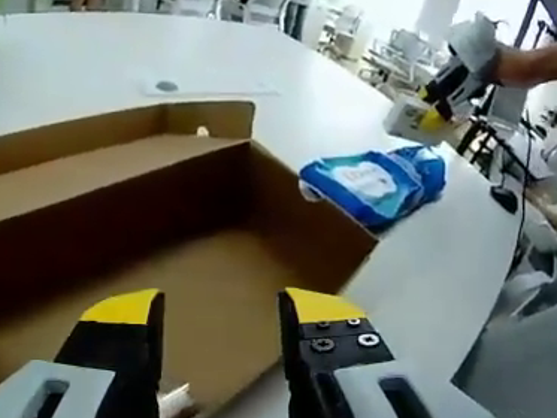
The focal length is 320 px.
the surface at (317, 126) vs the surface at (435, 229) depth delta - 11.6 cm
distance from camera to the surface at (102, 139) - 31.4 cm
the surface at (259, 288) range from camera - 28.4 cm
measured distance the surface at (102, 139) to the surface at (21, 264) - 19.3 cm
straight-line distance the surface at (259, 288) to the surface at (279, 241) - 5.3 cm
